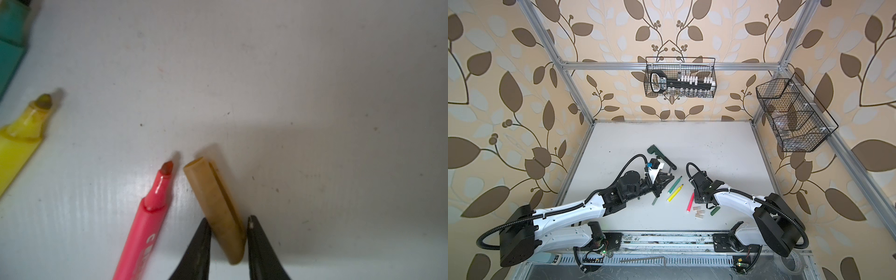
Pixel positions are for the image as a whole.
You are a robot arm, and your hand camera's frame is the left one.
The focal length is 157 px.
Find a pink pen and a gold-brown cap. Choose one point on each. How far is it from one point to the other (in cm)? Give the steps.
Pink pen: pixel (150, 218), depth ≈ 8.2 cm
Gold-brown cap: pixel (213, 198), depth ≈ 8.3 cm
Difference across the image ≈ 3.5 cm
Depth difference = 8.3 - 8.2 = 0.1 cm
Total distance = √(difference across the image² + depth difference²) = √(3.5² + 0.1²) = 3.5 cm
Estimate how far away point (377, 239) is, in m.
0.10
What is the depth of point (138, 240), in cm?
8.3
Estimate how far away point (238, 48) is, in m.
0.08
